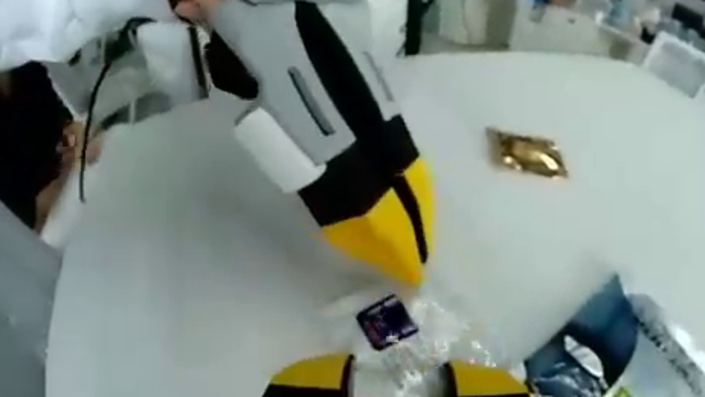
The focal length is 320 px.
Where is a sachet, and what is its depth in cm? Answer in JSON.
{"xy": [392, 336], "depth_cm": 13.0}
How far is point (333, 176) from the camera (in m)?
0.107
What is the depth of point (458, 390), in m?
0.083
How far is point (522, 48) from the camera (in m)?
2.321
